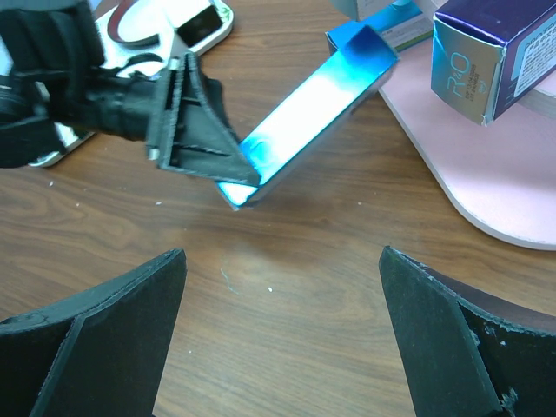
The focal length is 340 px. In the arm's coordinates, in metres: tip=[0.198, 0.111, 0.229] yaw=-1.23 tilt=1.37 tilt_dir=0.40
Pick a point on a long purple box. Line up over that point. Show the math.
Long purple box: pixel (495, 45)
Going straight down, the gripper lands at: (348, 331)
Offset right in the image ≈ 0.101 m
Offset up in the image ≈ 0.079 m
Image right, in the arm's axes = (cos(yaw), sin(yaw)) = (cos(-1.23), sin(-1.23)) = (0.334, -0.942)
Image up, in the arm's axes = (-sin(yaw), cos(yaw)) = (0.942, 0.334)
Move = offset right × image right + offset up × image up = 0.101 × (0.334, -0.942) + 0.079 × (0.942, 0.334) = (0.108, -0.069) m
Goal = tip + move = (0.198, 0.111) + (0.108, -0.069) = (0.306, 0.042) m
Distance to move = √(0.108² + (-0.069)²) = 0.128 m
Lined up already (within 0.02 m)? 0.128 ≥ 0.02, so no
